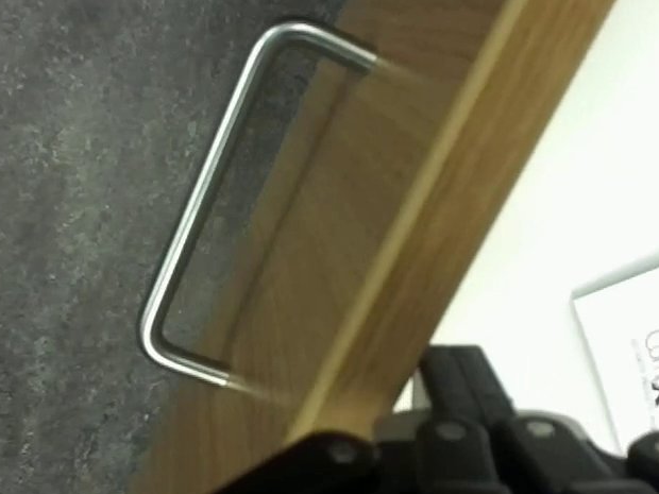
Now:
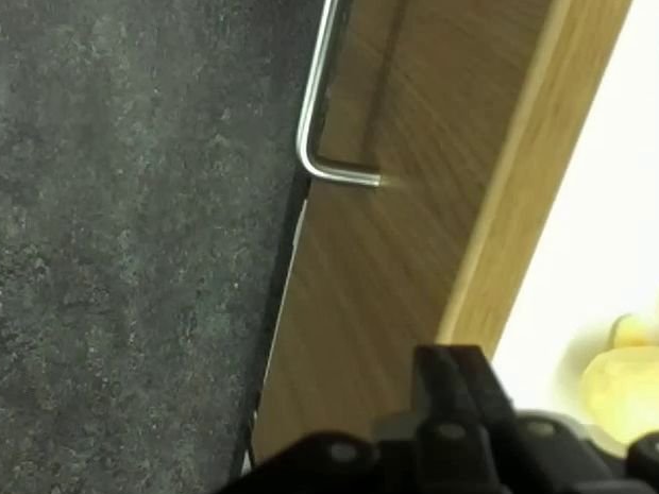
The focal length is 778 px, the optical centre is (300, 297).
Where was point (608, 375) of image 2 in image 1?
out of view
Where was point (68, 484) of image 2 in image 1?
out of view
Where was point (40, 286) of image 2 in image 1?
out of view
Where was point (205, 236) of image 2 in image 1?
[125, 360]
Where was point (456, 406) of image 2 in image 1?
on the gripper
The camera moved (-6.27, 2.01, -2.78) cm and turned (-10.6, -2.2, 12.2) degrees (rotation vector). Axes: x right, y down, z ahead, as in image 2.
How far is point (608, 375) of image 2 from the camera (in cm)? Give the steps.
In image 1: out of view, so can't triangulate
Depth by eye ≈ 35.1 cm
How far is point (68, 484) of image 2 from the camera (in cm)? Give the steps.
In image 1: out of view, so can't triangulate
Depth by eye ≈ 131.8 cm
